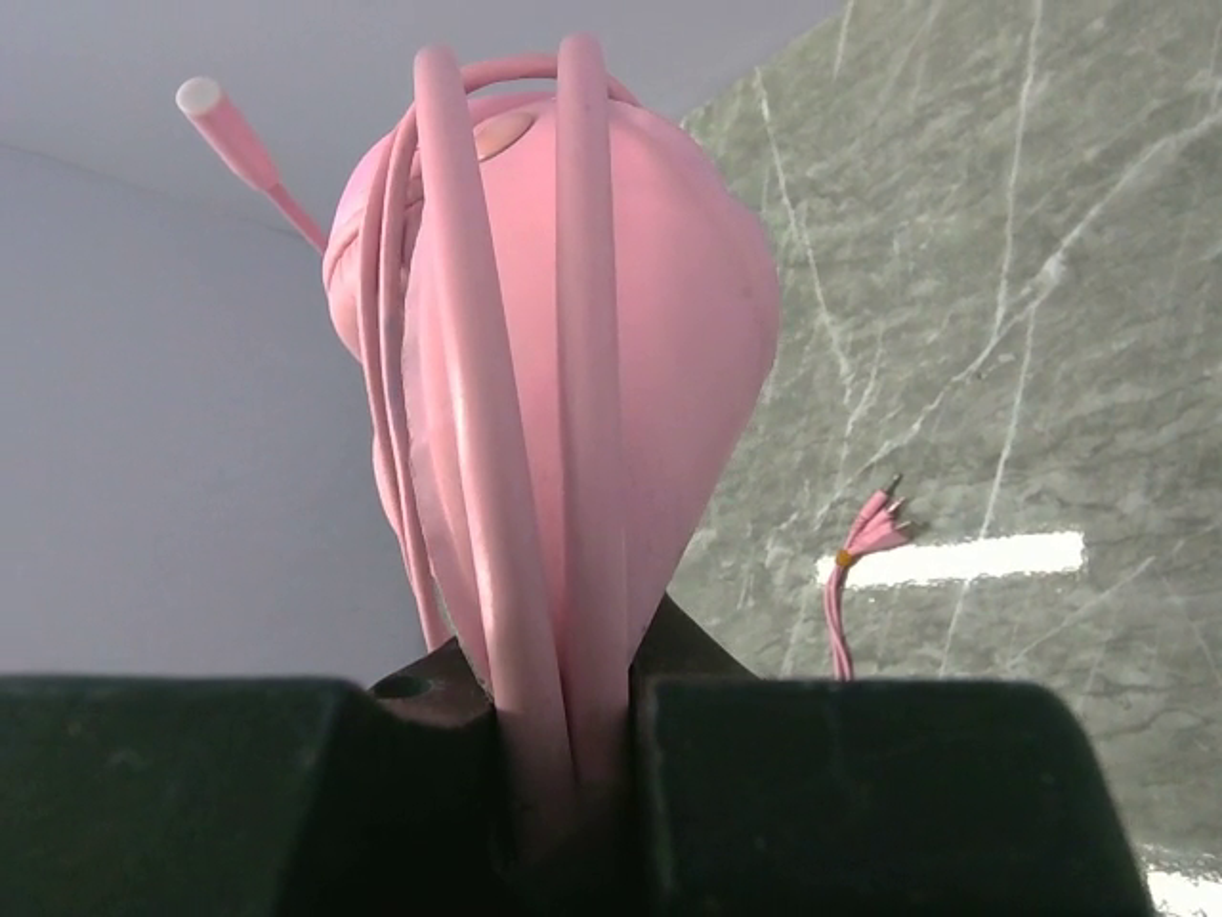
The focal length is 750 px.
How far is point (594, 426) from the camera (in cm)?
7.1
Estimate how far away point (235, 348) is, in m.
0.84
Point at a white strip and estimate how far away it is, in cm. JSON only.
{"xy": [1058, 553], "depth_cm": 40.1}
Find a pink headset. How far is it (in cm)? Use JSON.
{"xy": [520, 467], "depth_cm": 6.6}
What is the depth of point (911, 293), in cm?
49.3
